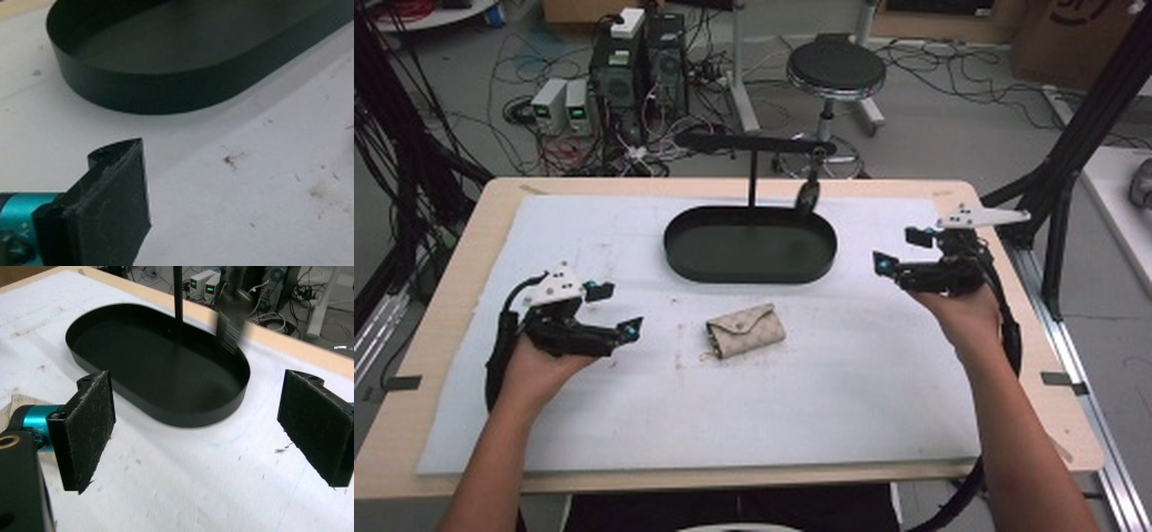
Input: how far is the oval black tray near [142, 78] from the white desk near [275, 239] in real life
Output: 0.117 meters
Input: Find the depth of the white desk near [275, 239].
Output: 0.174 meters
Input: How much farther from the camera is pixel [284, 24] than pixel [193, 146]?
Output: 0.095 meters
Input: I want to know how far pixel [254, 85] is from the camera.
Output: 0.264 meters
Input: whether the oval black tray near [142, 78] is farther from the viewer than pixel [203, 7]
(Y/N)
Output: N
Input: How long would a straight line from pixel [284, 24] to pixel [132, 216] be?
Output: 0.271 meters
